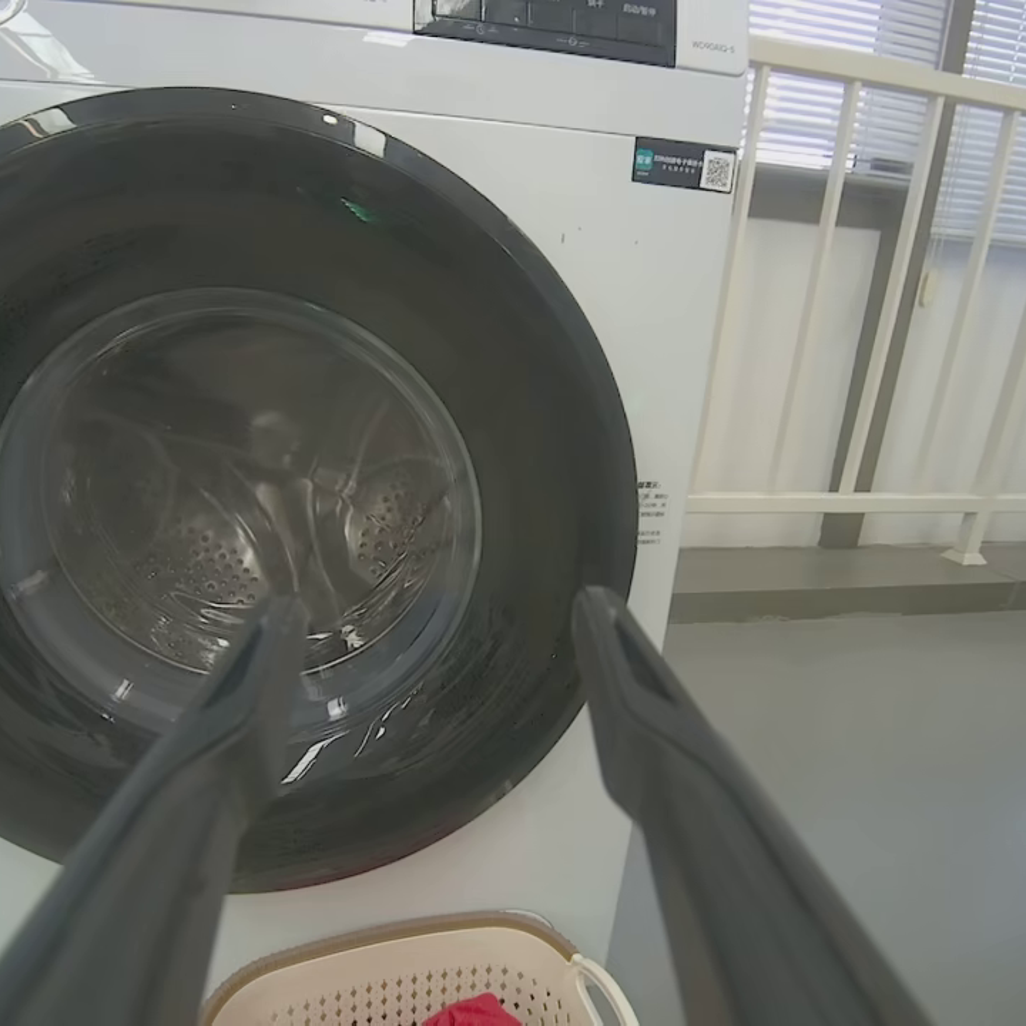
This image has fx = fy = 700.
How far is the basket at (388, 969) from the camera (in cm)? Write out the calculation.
Real size ≈ 25.4 cm
Edge pixels: (241, 969), (603, 969)
Size in pixels = 603 - 241 = 362 px
Depth = focal length × real size / size in pixels = 700 × 25.4 / 362 = 49.1 cm
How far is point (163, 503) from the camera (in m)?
0.453
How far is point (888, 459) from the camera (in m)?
1.556
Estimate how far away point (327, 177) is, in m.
0.341
